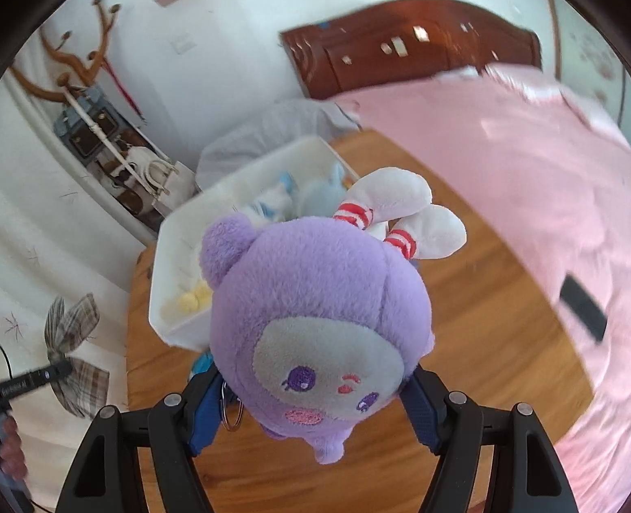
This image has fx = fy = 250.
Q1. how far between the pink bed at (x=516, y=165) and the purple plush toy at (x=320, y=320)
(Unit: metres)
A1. 0.712m.

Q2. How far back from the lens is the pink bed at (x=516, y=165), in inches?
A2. 18.4in.

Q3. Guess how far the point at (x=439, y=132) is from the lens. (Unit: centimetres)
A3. 60.9cm.

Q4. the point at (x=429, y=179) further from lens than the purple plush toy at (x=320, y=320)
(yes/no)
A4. Yes.

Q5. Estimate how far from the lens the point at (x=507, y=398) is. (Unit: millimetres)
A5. 163mm.

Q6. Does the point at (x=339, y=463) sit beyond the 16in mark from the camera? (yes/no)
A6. No.

